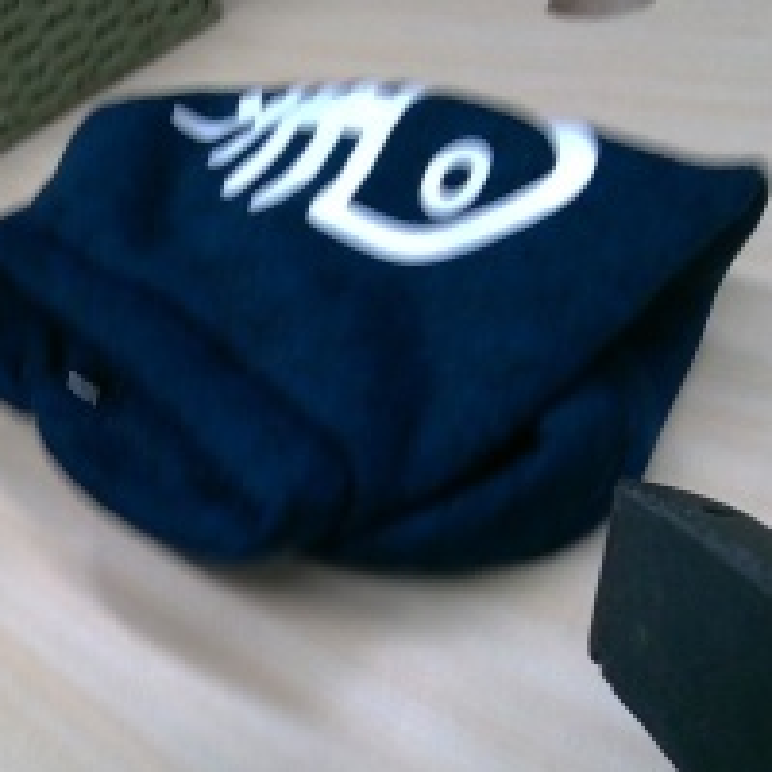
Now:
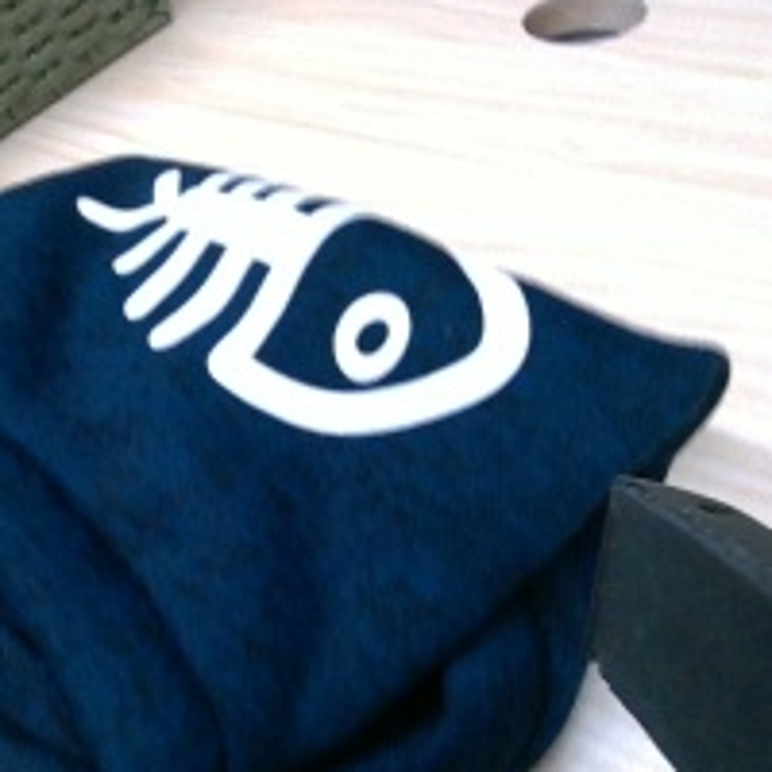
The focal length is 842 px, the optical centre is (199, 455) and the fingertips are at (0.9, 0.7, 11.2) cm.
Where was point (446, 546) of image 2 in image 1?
[537, 318]
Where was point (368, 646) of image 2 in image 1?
[472, 398]
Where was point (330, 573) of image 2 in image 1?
[431, 353]
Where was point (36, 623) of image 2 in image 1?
[170, 401]
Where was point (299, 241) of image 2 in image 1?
[381, 116]
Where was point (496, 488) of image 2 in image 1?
[577, 269]
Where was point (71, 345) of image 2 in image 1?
[178, 212]
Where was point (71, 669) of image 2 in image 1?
[206, 430]
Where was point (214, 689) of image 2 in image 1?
[338, 433]
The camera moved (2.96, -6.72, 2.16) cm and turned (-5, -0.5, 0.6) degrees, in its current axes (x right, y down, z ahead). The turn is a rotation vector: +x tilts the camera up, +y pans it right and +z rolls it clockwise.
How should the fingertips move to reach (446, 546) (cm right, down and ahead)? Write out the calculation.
In image 1: (537, 318)
Lens distortion: small
Corrected for the turn = (537, 318) rotated by (5, 0.5, -0.6) degrees = (550, 237)
Parallax in y = 237 - 546 = -309 px
Pixels from centre = 237 - 455 = -218 px
Depth = (focal length × move down - pixels from centre × move ahead) / parallax = (842 × (-6.72) - (-218) × 2.16) / (-309) = (-5658.24 - (-470.88)) / (-309) = -5187.36 / (-309) = 16.8 cm
Right of the camera = (x - centre x) × depth / focal length = (446 - 199) × 16.8 / 842 = 4.9 cm
Down from the camera = (y - centre y) × depth / focal length = (546 - 455) × 16.8 / 842 = 1.8 cm
Offset = (right, down, depth) - fingertips = (4.9, 1.8, 16.8) - (0.9, 0.7, 11.2) = (4.0, 1.1, 5.6) cm
Is that point where the fingertips would close? no
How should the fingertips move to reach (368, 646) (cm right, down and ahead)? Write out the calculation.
In image 1: (472, 398)
Lens distortion: small
Corrected for the turn = (472, 398) rotated by (5, 0.5, -0.6) degrees = (482, 320)
Parallax in y = 320 - 646 = -326 px
Pixels from centre = 320 - 455 = -135 px
Depth = (focal length × move down - pixels from centre × move ahead) / parallax = (842 × (-6.72) - (-135) × 2.16) / (-326) = (-5658.24 - (-291.6)) / (-326) = -5366.64 / (-326) = 16.5 cm
Right of the camera = (x - centre x) × depth / focal length = (368 - 199) × 16.5 / 842 = 3.3 cm
Down from the camera = (y - centre y) × depth / focal length = (646 - 455) × 16.5 / 842 = 3.7 cm
Offset = (right, down, depth) - fingertips = (3.3, 3.7, 16.5) - (0.9, 0.7, 11.2) = (2.4, 3.0, 5.3) cm
Is that point where the fingertips would close? no
